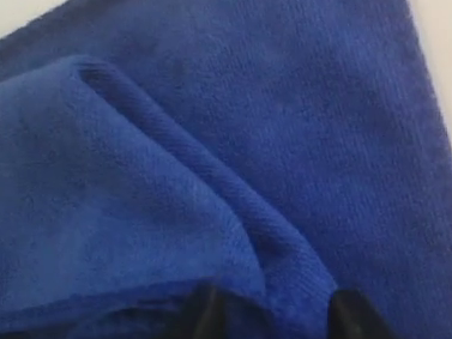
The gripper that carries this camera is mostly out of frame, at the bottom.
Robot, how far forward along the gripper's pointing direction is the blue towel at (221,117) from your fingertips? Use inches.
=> 1.8 in
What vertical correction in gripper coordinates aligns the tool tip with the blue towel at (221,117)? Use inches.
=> up: 1.3 in
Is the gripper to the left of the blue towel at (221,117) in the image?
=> no
